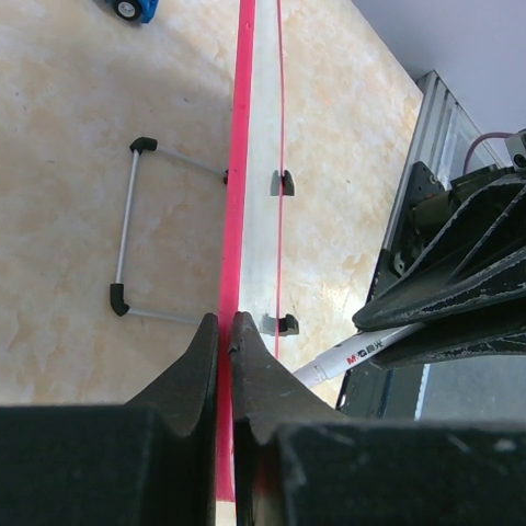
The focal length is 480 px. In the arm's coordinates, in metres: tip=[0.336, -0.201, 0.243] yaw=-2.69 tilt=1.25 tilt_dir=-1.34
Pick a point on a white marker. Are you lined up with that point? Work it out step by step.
White marker: at (361, 345)
Where the gripper would land if lowered straight down: (47, 375)
Offset right in the image ≈ 0.057 m
Offset up in the image ≈ -0.002 m
Image right, in the arm's axes = (cos(yaw), sin(yaw)) = (cos(-2.69), sin(-2.69)) = (-0.900, -0.436)
Image up, in the arm's axes = (-sin(yaw), cos(yaw)) = (0.436, -0.900)
Move = offset right * image right + offset up * image up = 0.057 * (-0.900, -0.436) + (-0.002) * (0.436, -0.900) = (-0.052, -0.023) m
Target = tip + move = (0.336, -0.201) + (-0.052, -0.023) = (0.284, -0.224) m
Length of the move = sqrt((-0.052)^2 + (-0.023)^2) = 0.057 m
Lined up (within 0.02 m)? 0.057 >= 0.02, so no
